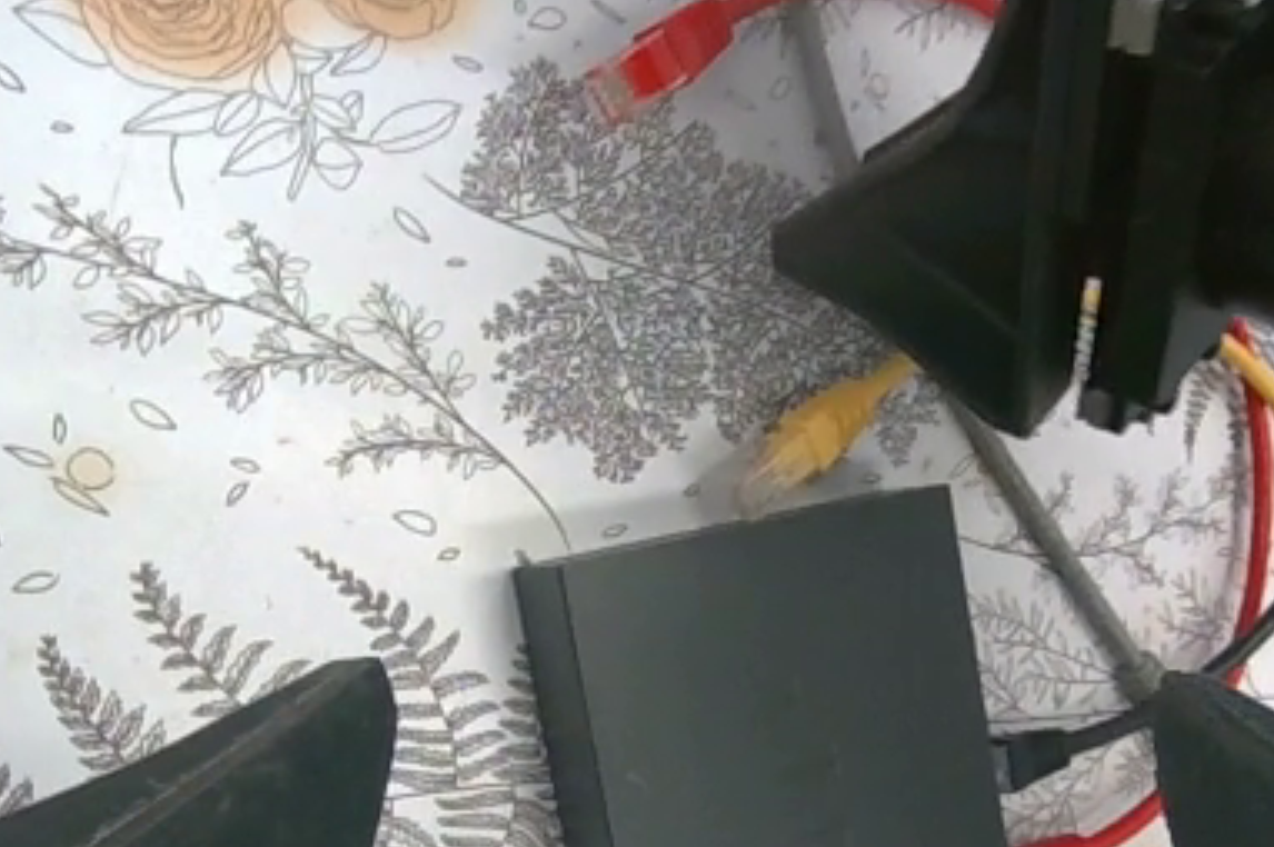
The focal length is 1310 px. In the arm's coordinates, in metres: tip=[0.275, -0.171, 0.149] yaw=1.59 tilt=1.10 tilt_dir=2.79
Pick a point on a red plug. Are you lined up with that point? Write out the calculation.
Red plug: at (685, 45)
Going straight down, the gripper lands at: (387, 685)
Gap right in the image ≈ 0.055 m
Gap up in the image ≈ 0.138 m
Image right, in the arm's axes = (cos(yaw), sin(yaw)) = (cos(1.59), sin(1.59)) = (-0.019, 1.000)
Image up, in the arm's axes = (-sin(yaw), cos(yaw)) = (-1.000, -0.019)
Move = gap right · image right + gap up · image up = 0.055 · (-0.019, 1.000) + 0.138 · (-1.000, -0.019) = (-0.139, 0.052) m
Target = tip + move = (0.275, -0.171) + (-0.139, 0.052) = (0.136, -0.119) m
Length of the move = √((-0.139)² + 0.052²) = 0.148 m
Lined up (within 0.02 m)? 0.148 ≥ 0.02, so no
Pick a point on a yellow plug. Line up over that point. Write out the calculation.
Yellow plug: at (818, 431)
Going straight down, the gripper lands at: (387, 685)
Gap right in the image ≈ 0.093 m
Gap up in the image ≈ 0.057 m
Image right, in the arm's axes = (cos(yaw), sin(yaw)) = (cos(1.59), sin(1.59)) = (-0.019, 1.000)
Image up, in the arm's axes = (-sin(yaw), cos(yaw)) = (-1.000, -0.019)
Move = gap right · image right + gap up · image up = 0.093 · (-0.019, 1.000) + 0.057 · (-1.000, -0.019) = (-0.059, 0.092) m
Target = tip + move = (0.275, -0.171) + (-0.059, 0.092) = (0.216, -0.079) m
Length of the move = √((-0.059)² + 0.092²) = 0.109 m
Lined up before moving (within 0.02 m)? 0.109 ≥ 0.02, so no
